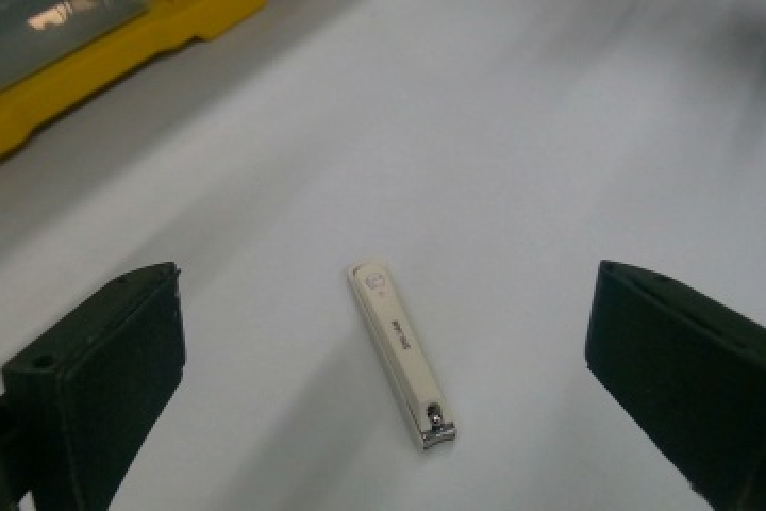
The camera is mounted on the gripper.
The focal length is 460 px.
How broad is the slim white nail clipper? It's about 0.013 m across.
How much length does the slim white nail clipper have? It measures roughly 0.069 m.
